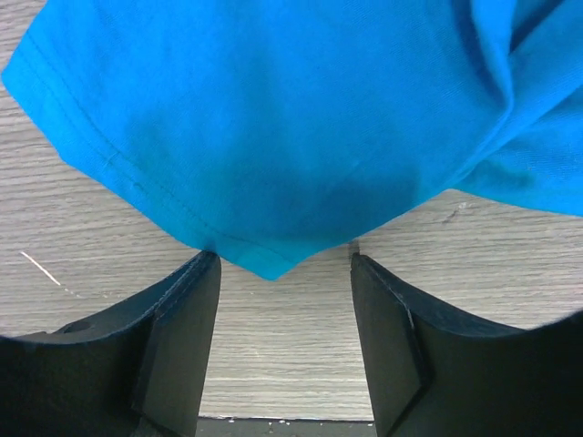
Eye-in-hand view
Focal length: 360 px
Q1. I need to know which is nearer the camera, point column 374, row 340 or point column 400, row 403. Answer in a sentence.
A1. Measured from the camera, the closer of point column 374, row 340 and point column 400, row 403 is point column 400, row 403.

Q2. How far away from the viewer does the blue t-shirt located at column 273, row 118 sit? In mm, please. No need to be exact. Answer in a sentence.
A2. From the lens, the blue t-shirt located at column 273, row 118 is about 120mm away.

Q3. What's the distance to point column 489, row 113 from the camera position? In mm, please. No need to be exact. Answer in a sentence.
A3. In this image, the depth of point column 489, row 113 is roughly 100mm.

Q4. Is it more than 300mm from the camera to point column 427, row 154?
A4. No

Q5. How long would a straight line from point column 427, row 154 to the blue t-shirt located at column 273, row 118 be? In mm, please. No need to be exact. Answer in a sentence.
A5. The actual distance between point column 427, row 154 and the blue t-shirt located at column 273, row 118 is close to 51mm.

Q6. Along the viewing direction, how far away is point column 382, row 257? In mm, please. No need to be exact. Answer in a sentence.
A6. The camera sees point column 382, row 257 at a depth of 153mm.

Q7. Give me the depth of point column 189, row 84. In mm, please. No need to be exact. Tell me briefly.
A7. From the lens, point column 189, row 84 is about 120mm away.

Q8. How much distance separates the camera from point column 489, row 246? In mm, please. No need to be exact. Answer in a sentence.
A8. Looking through the camera, point column 489, row 246 is about 145mm away.

